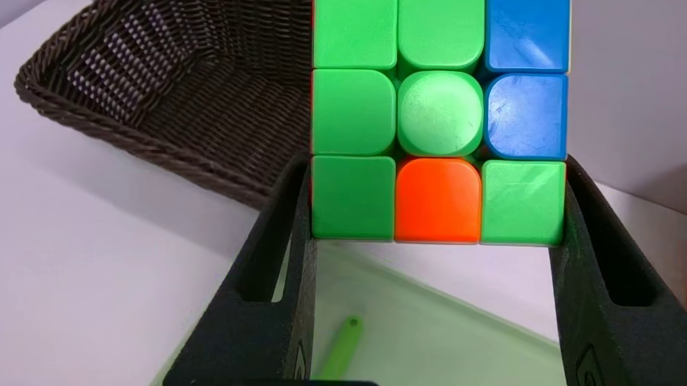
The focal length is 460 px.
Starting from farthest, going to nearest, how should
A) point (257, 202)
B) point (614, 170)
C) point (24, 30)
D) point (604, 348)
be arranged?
1. point (24, 30)
2. point (614, 170)
3. point (257, 202)
4. point (604, 348)

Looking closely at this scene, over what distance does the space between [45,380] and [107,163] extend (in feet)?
0.613

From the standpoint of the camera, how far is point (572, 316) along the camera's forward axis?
92 millimetres

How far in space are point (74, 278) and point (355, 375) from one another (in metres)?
0.231

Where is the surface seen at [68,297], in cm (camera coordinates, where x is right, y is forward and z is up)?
(-20.6, 36.6, -7.9)

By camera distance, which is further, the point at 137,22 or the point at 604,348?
the point at 137,22

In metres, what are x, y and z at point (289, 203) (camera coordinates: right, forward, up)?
(-0.013, 0.111, -0.003)

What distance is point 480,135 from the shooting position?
105 mm

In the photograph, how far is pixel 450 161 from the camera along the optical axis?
106 mm

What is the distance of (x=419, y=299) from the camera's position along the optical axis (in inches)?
13.48

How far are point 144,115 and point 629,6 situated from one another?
0.407 meters

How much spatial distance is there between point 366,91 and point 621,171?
0.356 meters

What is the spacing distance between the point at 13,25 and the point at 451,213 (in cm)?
64.0

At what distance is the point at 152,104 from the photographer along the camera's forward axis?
447 mm

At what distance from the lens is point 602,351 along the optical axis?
0.076 metres

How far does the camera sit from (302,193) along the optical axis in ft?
0.369

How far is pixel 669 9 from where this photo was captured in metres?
0.261

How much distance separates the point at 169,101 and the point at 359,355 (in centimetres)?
29.9

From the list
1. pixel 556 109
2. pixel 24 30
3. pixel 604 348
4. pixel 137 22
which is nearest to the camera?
pixel 604 348

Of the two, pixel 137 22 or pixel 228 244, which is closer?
pixel 228 244

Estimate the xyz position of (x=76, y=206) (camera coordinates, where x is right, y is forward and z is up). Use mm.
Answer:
(-227, 412, -11)

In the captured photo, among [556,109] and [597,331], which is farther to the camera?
[556,109]

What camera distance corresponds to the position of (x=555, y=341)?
0.313 m
